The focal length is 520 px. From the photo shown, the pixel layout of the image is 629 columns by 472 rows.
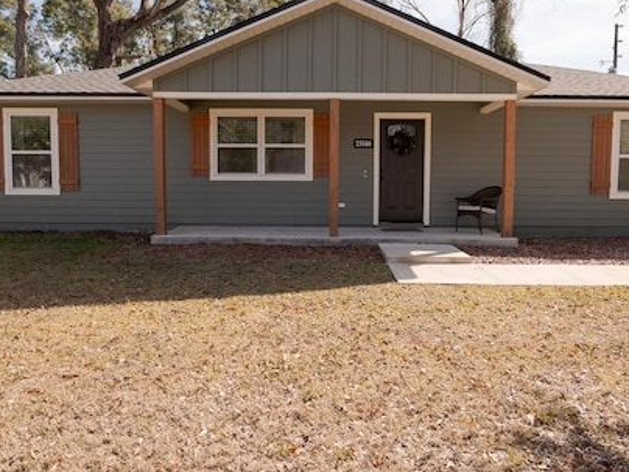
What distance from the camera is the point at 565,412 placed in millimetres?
2927

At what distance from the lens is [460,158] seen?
31.0ft

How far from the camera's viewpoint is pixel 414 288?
5.64 m

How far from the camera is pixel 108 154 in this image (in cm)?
966

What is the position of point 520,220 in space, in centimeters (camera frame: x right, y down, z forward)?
(382, -30, 951)

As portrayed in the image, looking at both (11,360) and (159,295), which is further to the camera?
(159,295)

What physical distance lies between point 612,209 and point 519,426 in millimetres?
7985

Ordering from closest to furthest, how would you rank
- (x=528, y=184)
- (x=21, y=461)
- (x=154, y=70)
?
(x=21, y=461) < (x=154, y=70) < (x=528, y=184)

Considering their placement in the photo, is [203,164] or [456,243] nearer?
[456,243]

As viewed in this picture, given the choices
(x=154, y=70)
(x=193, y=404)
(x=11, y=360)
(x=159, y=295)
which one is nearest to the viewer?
(x=193, y=404)

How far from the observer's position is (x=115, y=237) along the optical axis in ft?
30.1

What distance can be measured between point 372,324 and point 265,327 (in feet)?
2.99

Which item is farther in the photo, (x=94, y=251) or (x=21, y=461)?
(x=94, y=251)

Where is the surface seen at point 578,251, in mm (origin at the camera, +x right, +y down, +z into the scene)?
(4075, 234, 7918)

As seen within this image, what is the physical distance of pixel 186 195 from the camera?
9.68m

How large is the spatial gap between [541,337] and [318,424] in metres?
2.22

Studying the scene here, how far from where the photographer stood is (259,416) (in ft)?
9.55

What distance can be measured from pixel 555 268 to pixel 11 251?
770cm

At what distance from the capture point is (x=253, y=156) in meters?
9.60

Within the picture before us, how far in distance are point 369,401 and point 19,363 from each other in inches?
95.0

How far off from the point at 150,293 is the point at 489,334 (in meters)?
3.42

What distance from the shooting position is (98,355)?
12.5ft

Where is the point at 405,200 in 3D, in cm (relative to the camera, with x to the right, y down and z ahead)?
(171, -68, 966)
